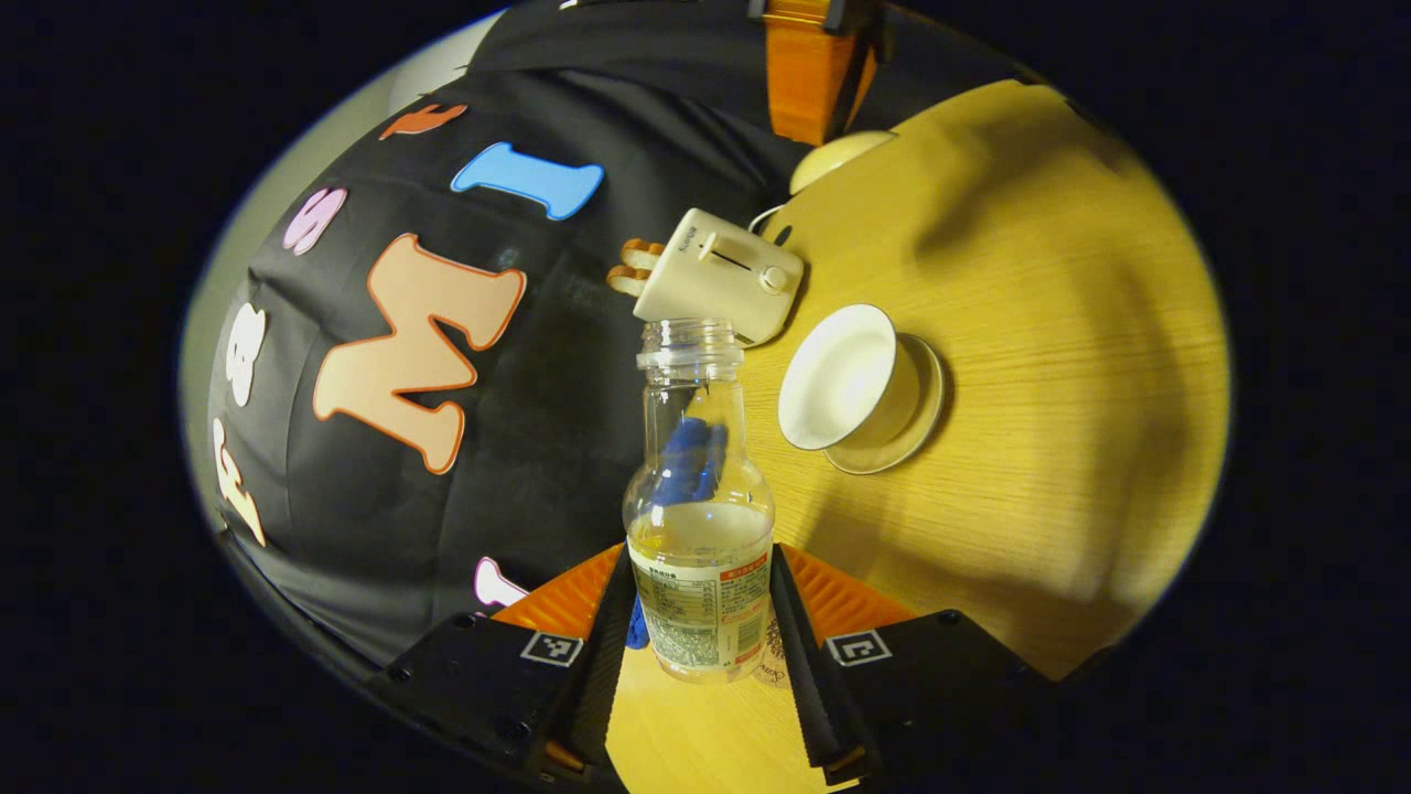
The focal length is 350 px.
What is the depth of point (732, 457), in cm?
11.2
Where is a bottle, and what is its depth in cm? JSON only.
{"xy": [698, 503], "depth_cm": 10.6}
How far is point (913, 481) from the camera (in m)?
0.14
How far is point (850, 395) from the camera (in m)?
0.17
